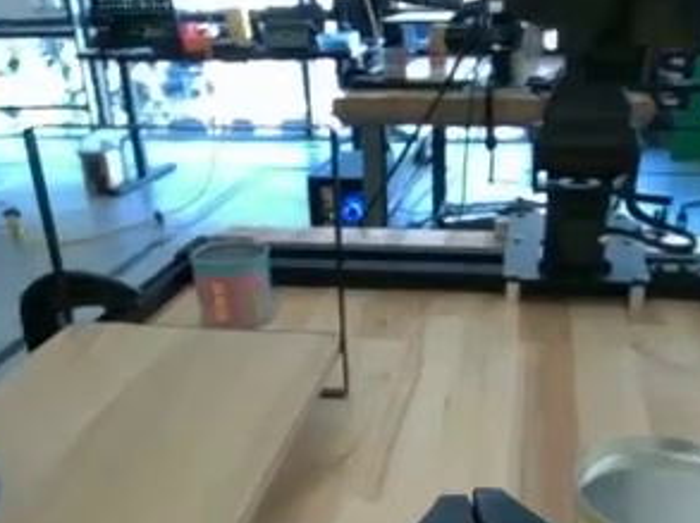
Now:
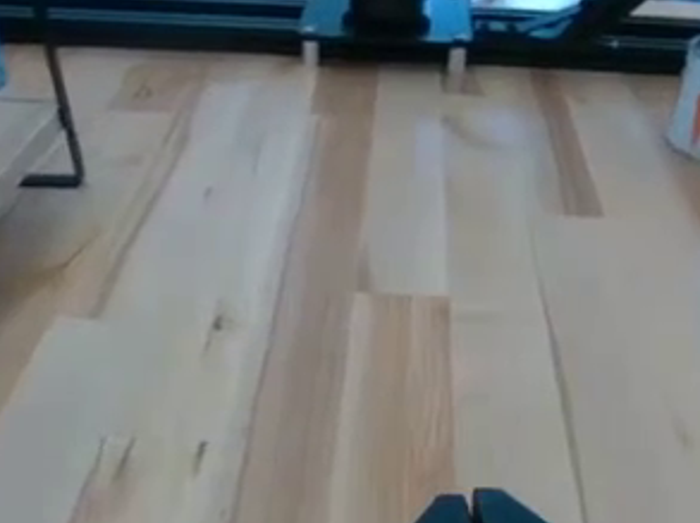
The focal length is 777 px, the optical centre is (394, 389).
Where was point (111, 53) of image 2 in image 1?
[349, 293]
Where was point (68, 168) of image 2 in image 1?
[340, 383]
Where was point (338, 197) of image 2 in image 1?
[554, 408]
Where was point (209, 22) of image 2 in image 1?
[428, 268]
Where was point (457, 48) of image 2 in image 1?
[637, 287]
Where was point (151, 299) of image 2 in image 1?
[418, 487]
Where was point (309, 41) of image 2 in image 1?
[512, 283]
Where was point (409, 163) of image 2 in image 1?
[610, 381]
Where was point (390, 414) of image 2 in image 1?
out of view
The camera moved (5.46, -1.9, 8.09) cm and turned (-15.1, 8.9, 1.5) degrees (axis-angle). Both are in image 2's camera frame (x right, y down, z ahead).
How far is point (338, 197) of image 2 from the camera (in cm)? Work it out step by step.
Match in image 1: (554, 408)
Lens distortion: small
Without the rotation = (554, 408) rotated by (15.1, -8.9, -1.5) degrees = (431, 198)
Parallax in x = 431 - 338 = 93 px
Pixels from centre = 431 - 394 = 37 px
Depth = (focal length * move right - pixels from centre * move ahead) / parallax = (777 * 5.46 - 37 * 8.09) / 93 = (4242.42 - 299.33) / 93 = 3943.09 / 93 = 42.4 cm
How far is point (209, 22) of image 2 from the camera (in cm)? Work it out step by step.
Match in image 1: (428, 268)
Lens distortion: small
Without the rotation = (428, 268) rotated by (15.1, -8.9, -1.5) degrees = (298, 43)
Parallax in x = 298 - 209 = 89 px
Pixels from centre = 298 - 394 = -96 px
Depth = (focal length * move right - pixels from centre * move ahead) / parallax = (777 * 5.46 - (-96) * 8.09) / 89 = (4242.42 - (-776.64)) / 89 = 5019.06 / 89 = 56.4 cm
